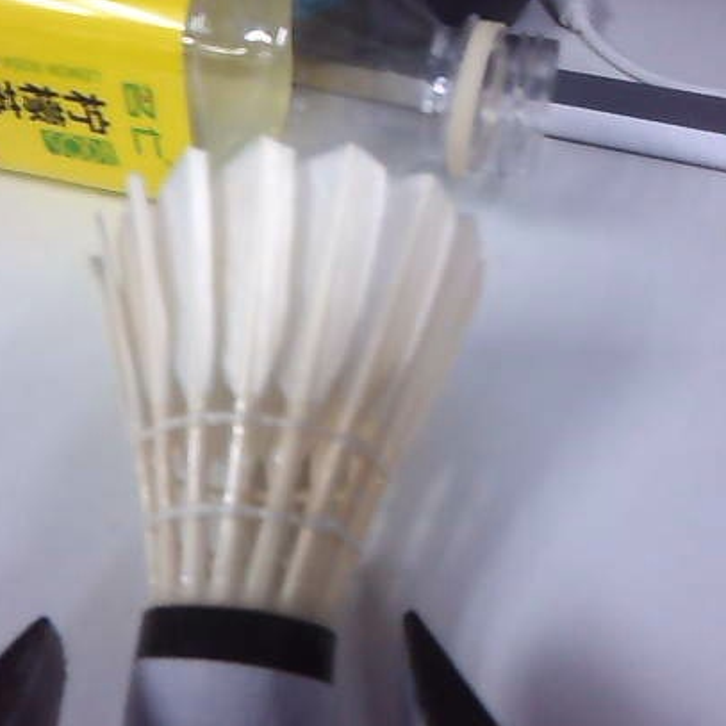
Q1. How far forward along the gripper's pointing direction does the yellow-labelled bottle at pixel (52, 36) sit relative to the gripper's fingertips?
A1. About 10.6 cm along the axis.

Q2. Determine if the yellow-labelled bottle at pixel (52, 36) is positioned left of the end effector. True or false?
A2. true

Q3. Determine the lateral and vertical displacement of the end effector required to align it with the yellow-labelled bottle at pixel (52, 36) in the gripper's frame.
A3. The gripper should go 4.6 cm left and 4.3 cm up.

